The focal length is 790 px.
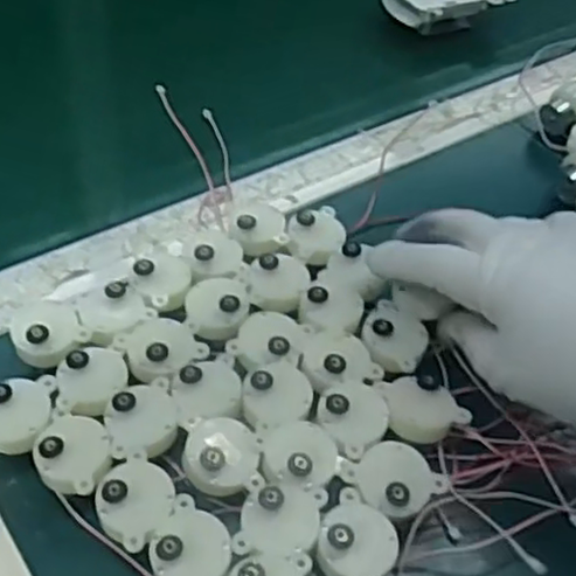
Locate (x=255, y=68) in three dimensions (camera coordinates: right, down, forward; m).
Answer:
(-0.043, -0.287, 1.038)

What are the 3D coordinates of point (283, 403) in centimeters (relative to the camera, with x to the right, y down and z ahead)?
(-0.2, 5.3, 36.2)

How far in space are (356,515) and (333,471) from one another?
0.88 inches

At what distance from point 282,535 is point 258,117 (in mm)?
807

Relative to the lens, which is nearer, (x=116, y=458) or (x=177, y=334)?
(x=116, y=458)

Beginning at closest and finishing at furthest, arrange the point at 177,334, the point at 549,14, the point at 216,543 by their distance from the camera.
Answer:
the point at 216,543 → the point at 177,334 → the point at 549,14

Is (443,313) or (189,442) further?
(443,313)

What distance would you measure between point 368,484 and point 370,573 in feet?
0.124

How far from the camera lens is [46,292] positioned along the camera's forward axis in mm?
426

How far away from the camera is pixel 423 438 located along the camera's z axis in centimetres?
36.3

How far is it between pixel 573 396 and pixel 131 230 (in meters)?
0.261

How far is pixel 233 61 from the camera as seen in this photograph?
103.0 cm

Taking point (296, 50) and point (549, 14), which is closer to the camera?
point (549, 14)

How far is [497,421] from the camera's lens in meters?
0.389

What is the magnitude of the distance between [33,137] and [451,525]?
0.792 meters

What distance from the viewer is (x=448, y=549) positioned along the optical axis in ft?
1.160

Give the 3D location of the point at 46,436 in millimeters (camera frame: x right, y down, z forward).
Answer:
(-104, 64, 338)

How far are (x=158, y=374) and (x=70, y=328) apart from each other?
5.1 centimetres

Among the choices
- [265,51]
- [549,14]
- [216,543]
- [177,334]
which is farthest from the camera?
[265,51]

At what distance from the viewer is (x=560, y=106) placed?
55.3 cm

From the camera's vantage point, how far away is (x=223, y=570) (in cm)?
31.0

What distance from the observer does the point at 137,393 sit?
0.358 metres

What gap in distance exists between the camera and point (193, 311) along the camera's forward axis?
1.306 ft
